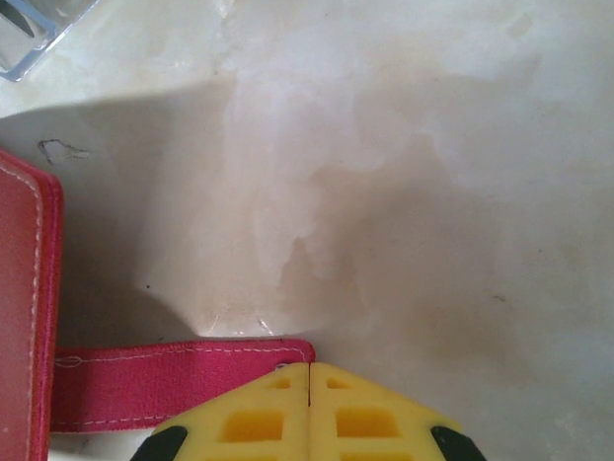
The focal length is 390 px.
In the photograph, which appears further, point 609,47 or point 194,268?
point 194,268

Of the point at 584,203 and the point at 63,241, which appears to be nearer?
the point at 584,203

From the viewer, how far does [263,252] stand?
0.099 metres

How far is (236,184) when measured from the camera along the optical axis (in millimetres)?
98

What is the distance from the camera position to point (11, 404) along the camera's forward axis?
83 millimetres

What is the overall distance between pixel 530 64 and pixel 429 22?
23 millimetres

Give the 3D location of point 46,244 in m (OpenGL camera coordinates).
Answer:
(-0.051, -0.003, -0.076)

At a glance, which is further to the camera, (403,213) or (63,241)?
(63,241)

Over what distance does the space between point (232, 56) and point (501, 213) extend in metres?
0.073

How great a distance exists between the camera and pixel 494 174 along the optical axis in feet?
0.280

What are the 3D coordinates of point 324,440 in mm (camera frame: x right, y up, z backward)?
(3, -33, -60)

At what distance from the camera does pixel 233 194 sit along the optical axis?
0.099m

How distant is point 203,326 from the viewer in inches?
4.11

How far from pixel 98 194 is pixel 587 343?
0.127 m

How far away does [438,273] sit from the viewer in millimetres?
90

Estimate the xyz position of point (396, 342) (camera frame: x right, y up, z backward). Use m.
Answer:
(0.022, -0.027, -0.093)

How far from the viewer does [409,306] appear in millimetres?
92

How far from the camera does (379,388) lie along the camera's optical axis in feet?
0.250

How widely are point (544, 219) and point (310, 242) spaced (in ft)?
0.172
